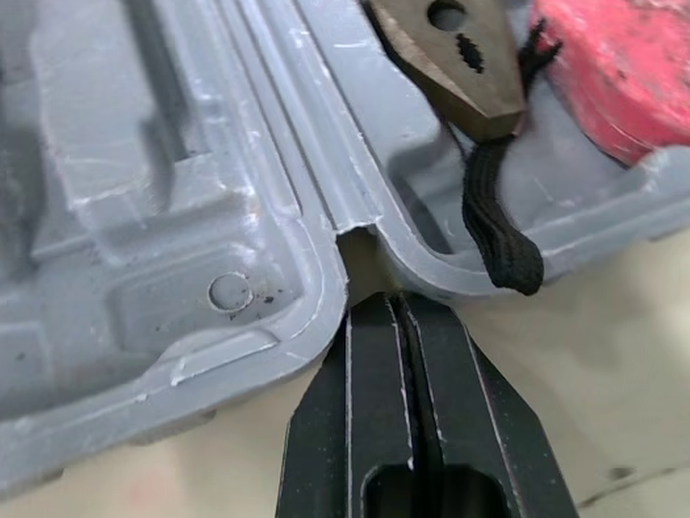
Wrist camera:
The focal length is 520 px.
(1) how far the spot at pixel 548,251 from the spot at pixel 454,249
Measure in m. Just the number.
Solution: 0.018
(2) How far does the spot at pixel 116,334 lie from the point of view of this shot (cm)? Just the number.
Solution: 9.0
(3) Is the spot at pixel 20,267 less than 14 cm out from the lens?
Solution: yes
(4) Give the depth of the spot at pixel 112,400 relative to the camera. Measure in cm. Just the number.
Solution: 7.0
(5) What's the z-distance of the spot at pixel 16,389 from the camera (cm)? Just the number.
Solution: 8.6
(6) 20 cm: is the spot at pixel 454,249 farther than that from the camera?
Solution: no
